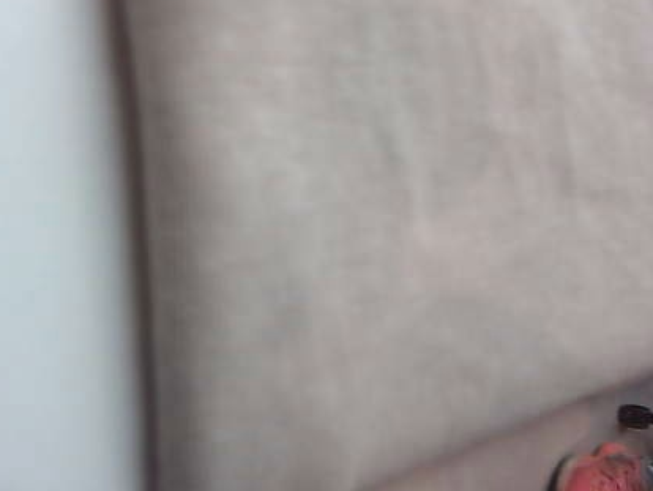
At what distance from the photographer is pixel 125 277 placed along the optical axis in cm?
7.1

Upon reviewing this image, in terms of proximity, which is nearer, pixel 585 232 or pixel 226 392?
pixel 226 392

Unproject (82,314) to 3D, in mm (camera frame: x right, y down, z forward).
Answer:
(-24, 7, 70)

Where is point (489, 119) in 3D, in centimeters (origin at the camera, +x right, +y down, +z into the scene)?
(2.4, -1.8, 10.6)

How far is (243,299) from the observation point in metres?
0.073

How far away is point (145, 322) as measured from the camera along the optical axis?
7.2 cm

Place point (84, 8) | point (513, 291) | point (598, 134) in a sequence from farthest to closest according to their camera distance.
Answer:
point (598, 134) > point (513, 291) > point (84, 8)

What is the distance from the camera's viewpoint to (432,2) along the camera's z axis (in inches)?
3.82

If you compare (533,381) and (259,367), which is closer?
(259,367)

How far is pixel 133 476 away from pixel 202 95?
40 mm

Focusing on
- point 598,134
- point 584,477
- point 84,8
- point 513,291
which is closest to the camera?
point 84,8

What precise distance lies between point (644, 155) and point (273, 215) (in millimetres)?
99

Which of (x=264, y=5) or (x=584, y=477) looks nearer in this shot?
(x=264, y=5)

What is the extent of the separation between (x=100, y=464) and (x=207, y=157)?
0.033 metres

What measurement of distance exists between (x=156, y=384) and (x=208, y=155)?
0.024 metres

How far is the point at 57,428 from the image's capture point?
0.225ft

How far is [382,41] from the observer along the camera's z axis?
0.294ft

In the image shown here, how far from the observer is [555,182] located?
120mm

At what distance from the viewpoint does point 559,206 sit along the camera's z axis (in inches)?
4.75

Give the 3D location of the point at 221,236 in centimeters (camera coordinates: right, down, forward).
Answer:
(-1.1, -0.1, 7.1)

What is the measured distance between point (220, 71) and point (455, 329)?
0.050 metres

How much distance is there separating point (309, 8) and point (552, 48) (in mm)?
55

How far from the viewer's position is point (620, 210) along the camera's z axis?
5.45 inches
